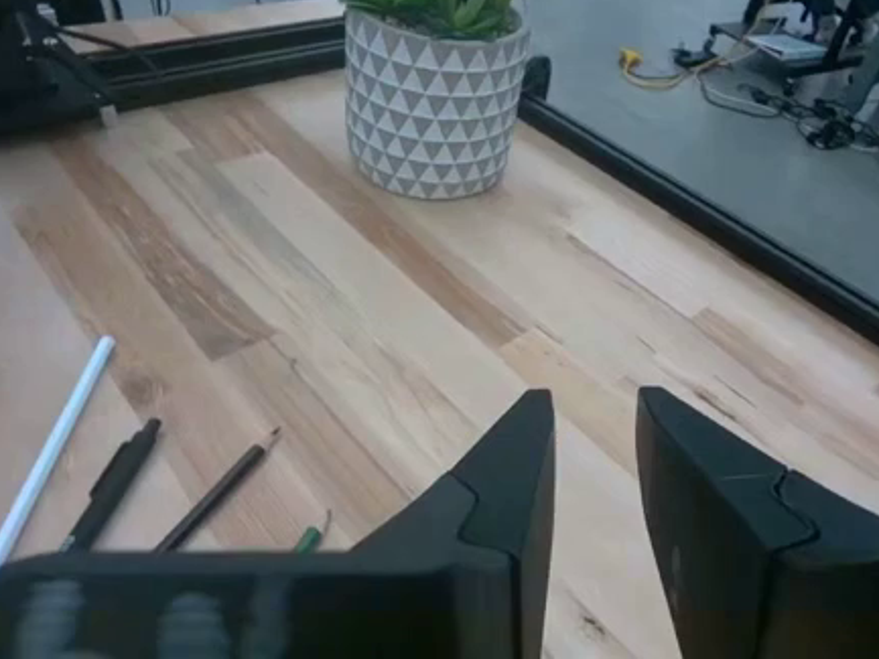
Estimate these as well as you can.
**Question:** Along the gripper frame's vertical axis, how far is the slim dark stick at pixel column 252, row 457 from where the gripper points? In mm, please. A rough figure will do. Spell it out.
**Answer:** One hundred thirty millimetres down

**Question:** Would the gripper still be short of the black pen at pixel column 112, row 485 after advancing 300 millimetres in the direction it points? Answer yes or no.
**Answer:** No

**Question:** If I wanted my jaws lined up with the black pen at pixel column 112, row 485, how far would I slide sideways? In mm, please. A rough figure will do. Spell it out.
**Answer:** Two hundred millimetres left

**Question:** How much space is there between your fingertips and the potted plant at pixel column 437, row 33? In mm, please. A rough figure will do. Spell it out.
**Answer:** Three hundred ninety-four millimetres

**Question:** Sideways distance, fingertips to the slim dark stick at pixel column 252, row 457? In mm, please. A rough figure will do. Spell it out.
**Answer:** One hundred forty-seven millimetres left

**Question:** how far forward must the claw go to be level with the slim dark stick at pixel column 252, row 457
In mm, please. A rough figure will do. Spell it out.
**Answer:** One hundred seventy-five millimetres

